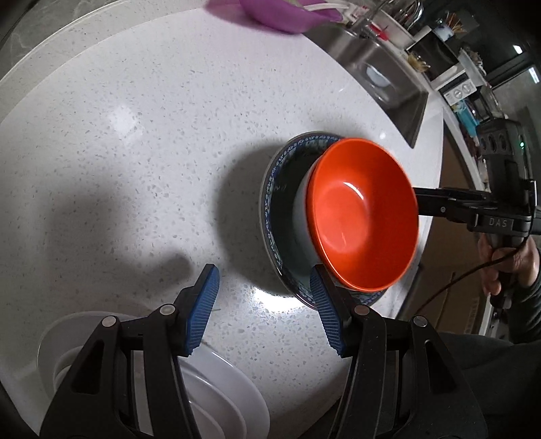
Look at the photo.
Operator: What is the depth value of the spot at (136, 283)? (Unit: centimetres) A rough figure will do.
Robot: 14 cm
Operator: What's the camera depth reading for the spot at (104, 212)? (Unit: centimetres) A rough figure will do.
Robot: 13 cm
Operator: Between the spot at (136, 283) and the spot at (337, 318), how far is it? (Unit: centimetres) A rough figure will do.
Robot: 15 cm
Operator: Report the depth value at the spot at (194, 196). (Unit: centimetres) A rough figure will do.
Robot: 17 cm
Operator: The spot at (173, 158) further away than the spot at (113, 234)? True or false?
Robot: true
